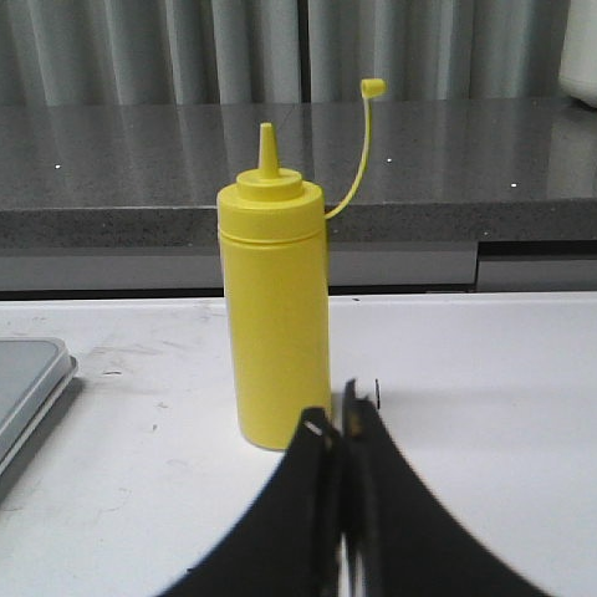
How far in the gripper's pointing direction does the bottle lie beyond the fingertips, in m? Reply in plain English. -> I'd say 0.223 metres.
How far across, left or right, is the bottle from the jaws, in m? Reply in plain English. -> Maybe 0.036 metres left.
